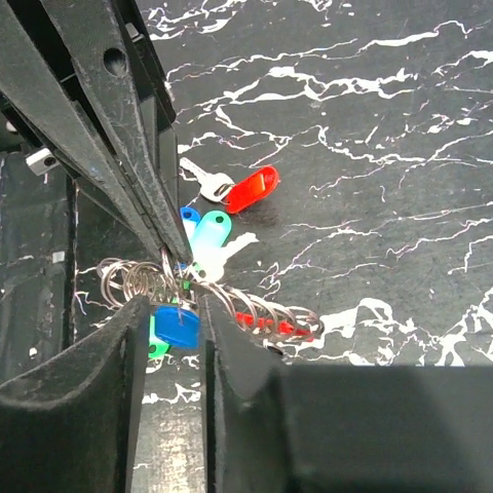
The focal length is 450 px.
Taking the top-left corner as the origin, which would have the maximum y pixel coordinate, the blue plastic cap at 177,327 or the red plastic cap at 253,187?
the blue plastic cap
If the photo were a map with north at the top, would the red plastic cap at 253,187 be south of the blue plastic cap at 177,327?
no
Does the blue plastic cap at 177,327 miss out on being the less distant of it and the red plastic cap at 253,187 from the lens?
no
